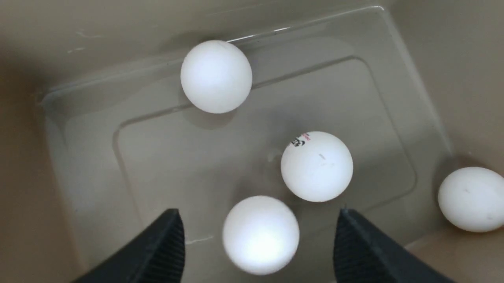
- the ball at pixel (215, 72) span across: 1.6in
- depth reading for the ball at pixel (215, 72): 7.4in
